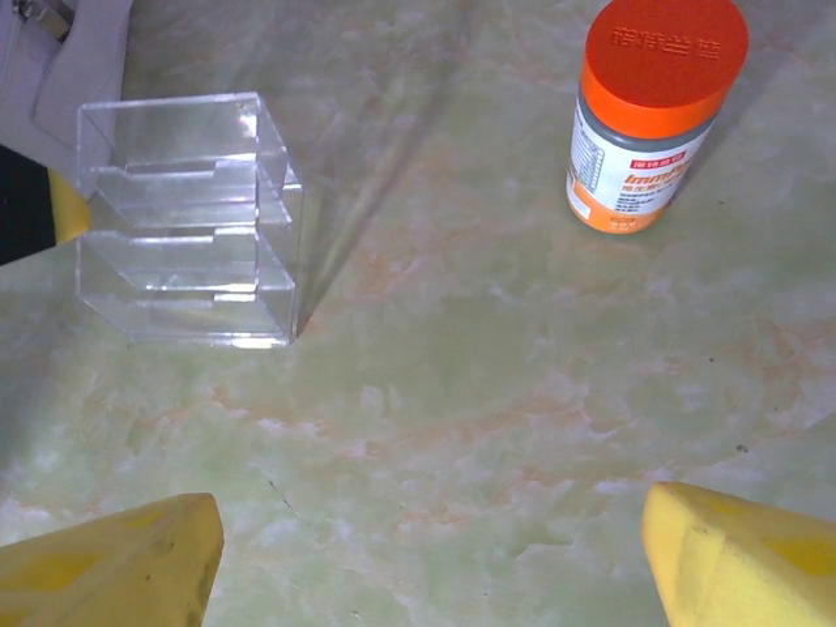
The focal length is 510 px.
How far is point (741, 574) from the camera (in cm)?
6.6
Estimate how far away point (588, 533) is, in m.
0.23
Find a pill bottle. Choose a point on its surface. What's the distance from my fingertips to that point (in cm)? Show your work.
Where the fingertips would meet: pixel (431, 513), depth: about 9.3 cm
Pill bottle: pixel (662, 59), depth: about 17.0 cm
Forward = object depth - fingertip depth = 17.0 - 9.3 = 7.7 cm
Right of the fingertips: about 8.0 cm
Down from the fingertips: about -12.2 cm
Straight-line distance = sqrt(forward^2 + right^2 + down^2) = sqrt(7.7^2 + 8.0^2 + (-12.2)^2) = 16.5 cm
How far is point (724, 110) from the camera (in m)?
0.27
